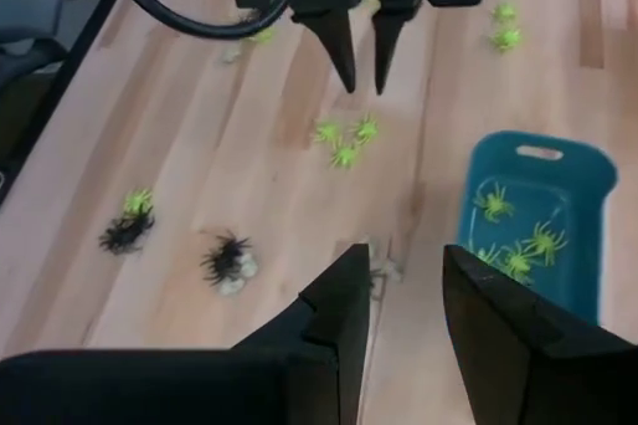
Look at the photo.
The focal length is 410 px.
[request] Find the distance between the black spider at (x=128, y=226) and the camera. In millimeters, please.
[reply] I'd estimate 351 mm.
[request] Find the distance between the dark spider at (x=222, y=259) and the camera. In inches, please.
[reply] It's 13.1 in away.
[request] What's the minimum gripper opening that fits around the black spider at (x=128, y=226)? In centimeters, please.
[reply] Somewhere near 4.5 cm.
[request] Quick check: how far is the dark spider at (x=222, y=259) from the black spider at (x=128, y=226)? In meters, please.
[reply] Somewhere around 0.094 m.
